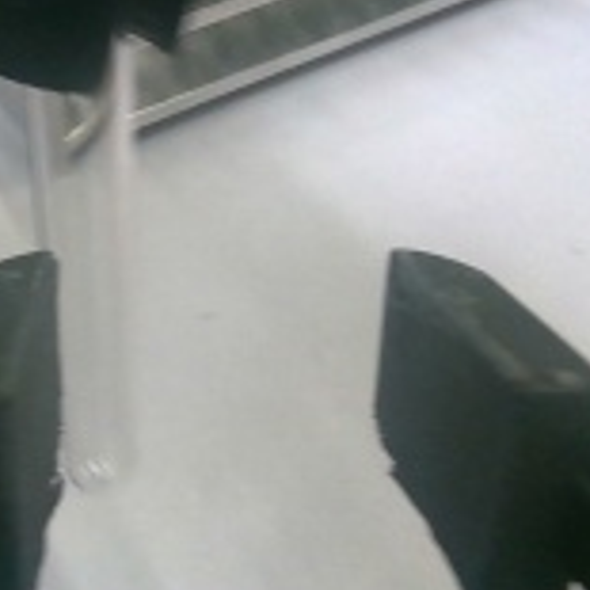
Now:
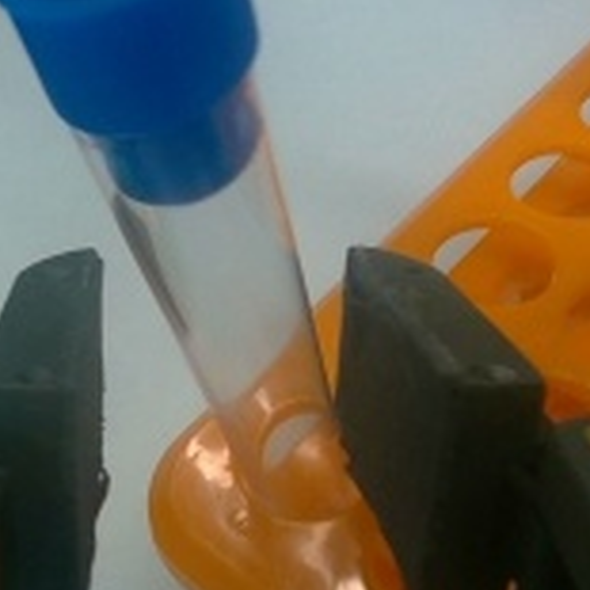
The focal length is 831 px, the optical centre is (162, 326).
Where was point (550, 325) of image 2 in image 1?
out of view
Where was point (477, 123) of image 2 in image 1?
out of view
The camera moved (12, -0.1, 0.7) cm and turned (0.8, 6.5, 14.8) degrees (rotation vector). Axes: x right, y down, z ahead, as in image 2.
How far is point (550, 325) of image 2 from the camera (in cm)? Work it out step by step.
Match in image 1: out of view, so can't triangulate
Depth by eye ≈ 11.9 cm
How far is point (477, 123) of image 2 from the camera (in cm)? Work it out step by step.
Match in image 1: out of view, so can't triangulate
Depth by eye ≈ 22.5 cm
